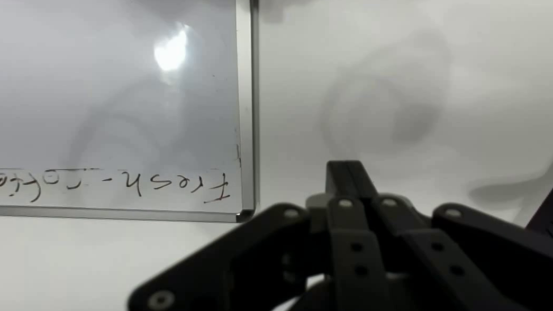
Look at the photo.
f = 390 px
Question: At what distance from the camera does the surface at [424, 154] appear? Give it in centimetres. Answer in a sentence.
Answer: The surface at [424, 154] sits 36.4 cm from the camera.

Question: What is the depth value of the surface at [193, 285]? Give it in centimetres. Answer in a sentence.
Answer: The surface at [193, 285] is at a depth of 9.1 cm.

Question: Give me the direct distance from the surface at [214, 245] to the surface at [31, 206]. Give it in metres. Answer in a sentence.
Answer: A straight line from the surface at [214, 245] to the surface at [31, 206] would be 0.390 m long.

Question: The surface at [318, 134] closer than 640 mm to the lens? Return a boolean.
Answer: True

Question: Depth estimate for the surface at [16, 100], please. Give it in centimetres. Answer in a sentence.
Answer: The distance between the lens and the surface at [16, 100] is 34.7 cm.

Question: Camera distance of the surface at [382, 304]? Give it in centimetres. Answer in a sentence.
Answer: The camera sees the surface at [382, 304] at a depth of 7.7 cm.

